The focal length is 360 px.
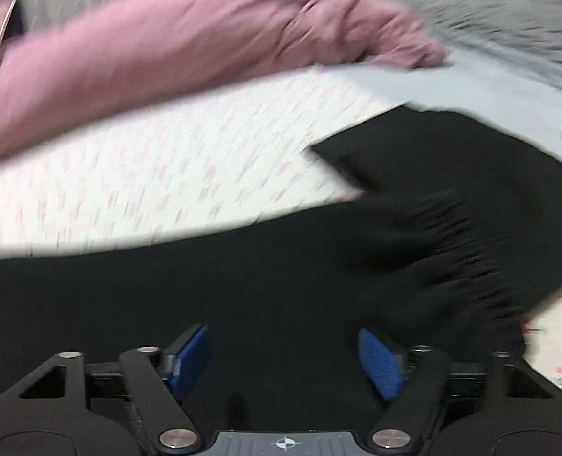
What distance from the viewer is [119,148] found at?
460 millimetres

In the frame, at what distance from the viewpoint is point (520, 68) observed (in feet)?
2.200

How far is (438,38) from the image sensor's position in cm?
93.8

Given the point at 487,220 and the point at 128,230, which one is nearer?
the point at 487,220

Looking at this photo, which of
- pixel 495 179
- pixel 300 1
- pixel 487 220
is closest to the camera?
pixel 487 220

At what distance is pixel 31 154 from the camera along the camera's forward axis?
1.703 ft

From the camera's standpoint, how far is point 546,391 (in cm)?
6.1

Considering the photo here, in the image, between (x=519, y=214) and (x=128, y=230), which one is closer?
(x=519, y=214)

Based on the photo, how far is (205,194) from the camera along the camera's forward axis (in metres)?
0.327

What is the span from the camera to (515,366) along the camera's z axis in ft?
0.244

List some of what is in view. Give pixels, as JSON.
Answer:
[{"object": "pants", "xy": [186, 292]}]

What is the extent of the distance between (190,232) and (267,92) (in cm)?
38.4

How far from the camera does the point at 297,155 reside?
1.223ft

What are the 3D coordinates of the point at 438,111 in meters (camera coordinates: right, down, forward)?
(0.194, -0.146, 0.406)

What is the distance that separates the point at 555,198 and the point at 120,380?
33.5cm

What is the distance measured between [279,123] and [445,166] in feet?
0.767

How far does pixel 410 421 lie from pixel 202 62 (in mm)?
671

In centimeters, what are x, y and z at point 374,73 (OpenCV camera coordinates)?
(17.3, -29.2, 62.9)
